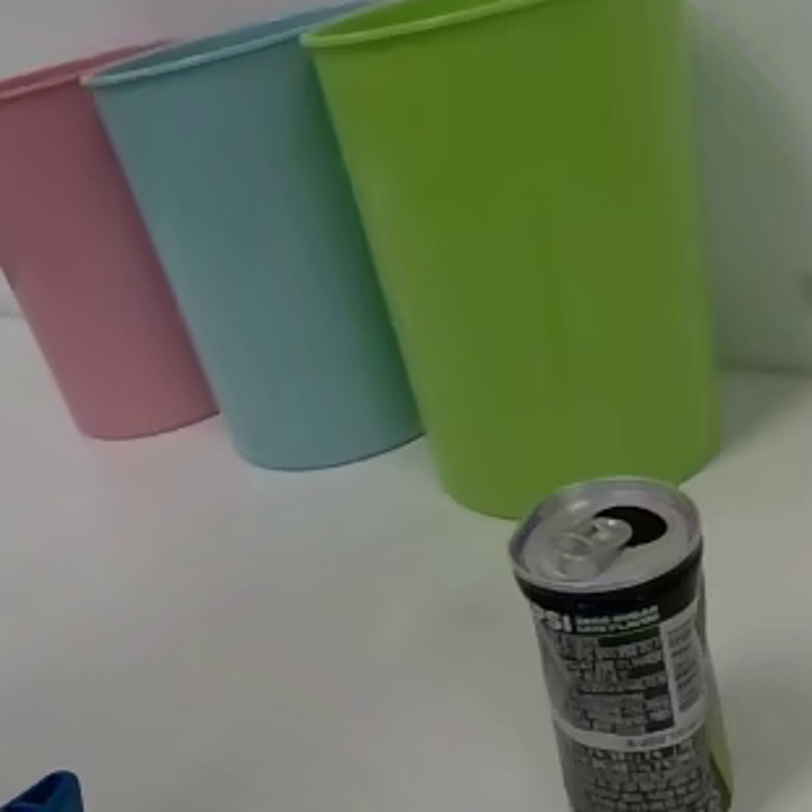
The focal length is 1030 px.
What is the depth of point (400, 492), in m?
0.538
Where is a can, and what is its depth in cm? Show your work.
Position in the image: (617, 664)
Edge pixels: (544, 682), (709, 655)
Size in the image = √((709 - 544)² + (682 - 655)²) = 167 px
True size ≈ 4.6 cm
Depth = focal length · true size / size in the image = 1030 · 4.6 / 167 = 28.4 cm
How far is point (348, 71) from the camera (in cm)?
39.8
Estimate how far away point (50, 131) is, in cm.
56.7
